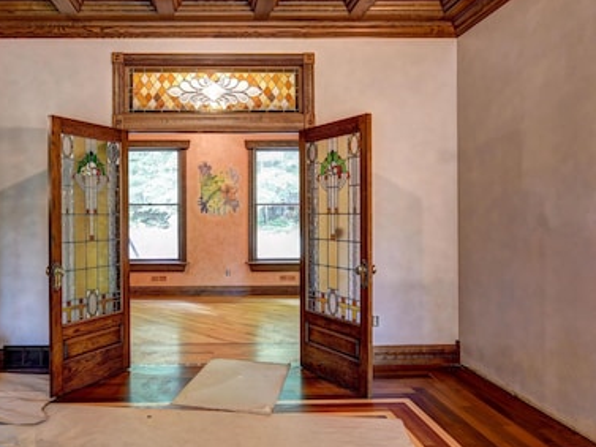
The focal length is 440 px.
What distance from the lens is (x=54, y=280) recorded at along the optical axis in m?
3.13

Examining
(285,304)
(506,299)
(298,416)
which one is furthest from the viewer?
(285,304)

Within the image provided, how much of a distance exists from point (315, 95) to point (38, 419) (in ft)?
11.4

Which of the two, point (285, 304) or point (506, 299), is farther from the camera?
point (285, 304)

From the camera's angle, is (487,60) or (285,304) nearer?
(487,60)

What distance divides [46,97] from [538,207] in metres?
4.18

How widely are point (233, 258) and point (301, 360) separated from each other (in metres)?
4.06

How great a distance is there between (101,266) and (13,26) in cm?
233

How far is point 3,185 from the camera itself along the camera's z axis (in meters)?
3.78

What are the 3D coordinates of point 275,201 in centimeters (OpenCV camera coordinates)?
(-45, -40, 808)

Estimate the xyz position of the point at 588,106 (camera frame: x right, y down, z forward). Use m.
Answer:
(1.74, -0.71, 2.93)

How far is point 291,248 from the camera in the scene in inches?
319

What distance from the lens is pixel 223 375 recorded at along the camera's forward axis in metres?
3.79

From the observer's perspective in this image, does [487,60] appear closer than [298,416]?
No

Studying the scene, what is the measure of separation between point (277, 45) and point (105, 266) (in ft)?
8.53

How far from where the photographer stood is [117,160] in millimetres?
3903

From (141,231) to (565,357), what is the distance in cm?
664

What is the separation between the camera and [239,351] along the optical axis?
4.55 meters

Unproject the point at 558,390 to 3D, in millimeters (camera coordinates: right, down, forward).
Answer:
(1716, 1125, 3145)

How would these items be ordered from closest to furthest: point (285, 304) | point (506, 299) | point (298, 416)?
point (298, 416)
point (506, 299)
point (285, 304)

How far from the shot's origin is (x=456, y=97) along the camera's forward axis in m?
4.37

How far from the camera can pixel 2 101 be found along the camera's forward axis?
3.79 metres

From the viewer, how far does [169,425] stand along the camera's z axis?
2.84m
